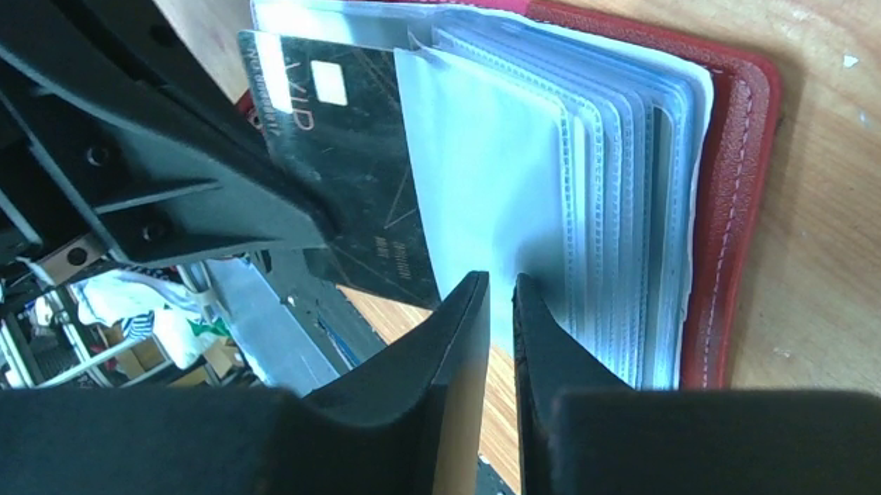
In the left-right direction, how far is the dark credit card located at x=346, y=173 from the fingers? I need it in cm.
4.3 centimetres to the left.
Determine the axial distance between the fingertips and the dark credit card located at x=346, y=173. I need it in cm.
3.3 centimetres.
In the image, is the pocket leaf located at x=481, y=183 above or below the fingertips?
Above.
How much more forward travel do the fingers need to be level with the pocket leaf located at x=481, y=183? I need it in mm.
14 millimetres.
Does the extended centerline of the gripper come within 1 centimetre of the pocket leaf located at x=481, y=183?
No.
